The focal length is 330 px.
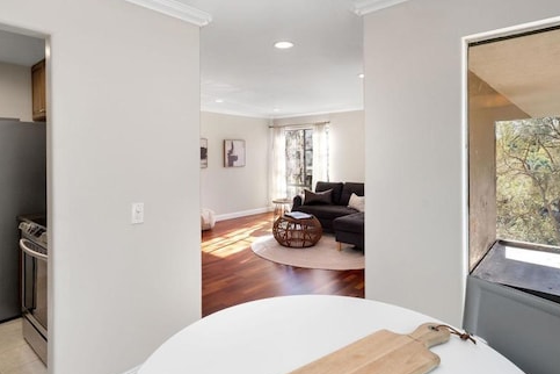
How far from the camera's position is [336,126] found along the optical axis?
23.7 feet

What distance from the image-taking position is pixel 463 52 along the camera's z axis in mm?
1815

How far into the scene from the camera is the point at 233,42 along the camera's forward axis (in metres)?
2.82

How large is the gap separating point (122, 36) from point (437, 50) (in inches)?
72.9

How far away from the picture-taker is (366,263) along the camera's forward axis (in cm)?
224

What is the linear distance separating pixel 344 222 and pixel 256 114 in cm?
398

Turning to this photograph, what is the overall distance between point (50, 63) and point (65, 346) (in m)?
1.49

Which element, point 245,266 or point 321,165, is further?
point 321,165

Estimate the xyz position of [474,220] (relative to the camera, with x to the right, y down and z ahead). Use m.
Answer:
(1.11, 0.18, 1.94)

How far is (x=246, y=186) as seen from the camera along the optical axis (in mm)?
7879

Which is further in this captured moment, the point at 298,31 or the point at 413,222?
the point at 298,31

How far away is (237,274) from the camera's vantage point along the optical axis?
160 inches

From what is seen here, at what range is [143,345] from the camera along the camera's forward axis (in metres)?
2.16

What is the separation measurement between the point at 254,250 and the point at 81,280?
3.29 m

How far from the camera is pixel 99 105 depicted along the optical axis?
184 cm

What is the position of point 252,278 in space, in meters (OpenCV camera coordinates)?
(-0.32, 1.04, 3.94)

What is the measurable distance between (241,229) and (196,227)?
404cm

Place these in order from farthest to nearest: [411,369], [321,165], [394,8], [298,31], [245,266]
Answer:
1. [321,165]
2. [245,266]
3. [298,31]
4. [394,8]
5. [411,369]

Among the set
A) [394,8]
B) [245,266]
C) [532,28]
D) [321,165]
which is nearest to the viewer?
[532,28]

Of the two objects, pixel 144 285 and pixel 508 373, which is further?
pixel 144 285

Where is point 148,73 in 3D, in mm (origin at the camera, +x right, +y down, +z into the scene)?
(-832, -721, 2051)

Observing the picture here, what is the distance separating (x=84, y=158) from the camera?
5.92 feet

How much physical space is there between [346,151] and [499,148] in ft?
17.3
